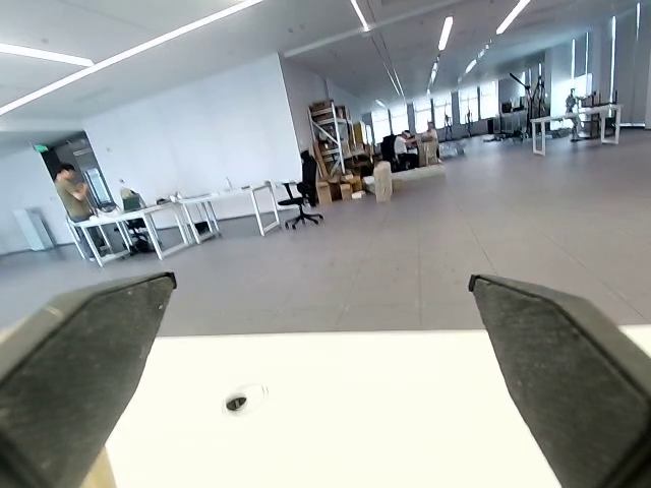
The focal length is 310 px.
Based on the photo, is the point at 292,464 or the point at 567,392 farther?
the point at 292,464

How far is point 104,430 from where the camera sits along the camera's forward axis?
0.067m

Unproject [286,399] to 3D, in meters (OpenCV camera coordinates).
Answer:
(-0.046, 0.169, 0.377)

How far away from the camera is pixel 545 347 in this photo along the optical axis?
2.58 inches

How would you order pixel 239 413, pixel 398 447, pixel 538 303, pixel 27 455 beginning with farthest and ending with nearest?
pixel 239 413 > pixel 398 447 > pixel 538 303 > pixel 27 455

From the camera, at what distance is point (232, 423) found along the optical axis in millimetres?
359

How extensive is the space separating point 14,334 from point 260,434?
33.2cm

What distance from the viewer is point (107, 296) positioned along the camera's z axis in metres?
0.069

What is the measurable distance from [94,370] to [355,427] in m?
0.306

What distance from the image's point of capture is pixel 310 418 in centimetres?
34.1

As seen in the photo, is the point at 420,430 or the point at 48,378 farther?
the point at 420,430

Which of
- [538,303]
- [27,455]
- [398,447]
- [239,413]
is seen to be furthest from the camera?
[239,413]

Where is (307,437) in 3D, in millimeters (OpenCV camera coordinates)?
(-17, 182, 318)

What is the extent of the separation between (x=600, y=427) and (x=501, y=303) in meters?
0.034

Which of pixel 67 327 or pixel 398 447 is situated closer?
pixel 67 327

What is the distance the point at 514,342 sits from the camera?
7.6 centimetres

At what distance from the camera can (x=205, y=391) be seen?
0.422 meters

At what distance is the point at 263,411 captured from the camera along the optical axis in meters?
0.367

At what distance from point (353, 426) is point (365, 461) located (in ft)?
0.132

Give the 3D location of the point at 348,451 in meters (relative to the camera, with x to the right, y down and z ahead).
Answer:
(0.023, 0.181, 0.294)

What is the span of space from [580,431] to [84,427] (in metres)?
0.095

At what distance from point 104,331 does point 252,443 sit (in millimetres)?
315

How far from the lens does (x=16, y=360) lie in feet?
0.159
